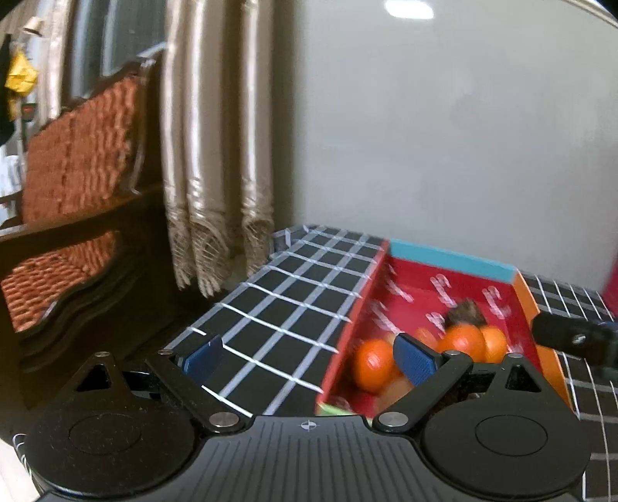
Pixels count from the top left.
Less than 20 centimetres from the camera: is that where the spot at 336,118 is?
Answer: No.
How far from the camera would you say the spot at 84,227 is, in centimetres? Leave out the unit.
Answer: 38.4
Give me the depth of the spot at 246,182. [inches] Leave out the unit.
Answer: 19.9
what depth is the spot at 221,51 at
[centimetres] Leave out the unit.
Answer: 38.1
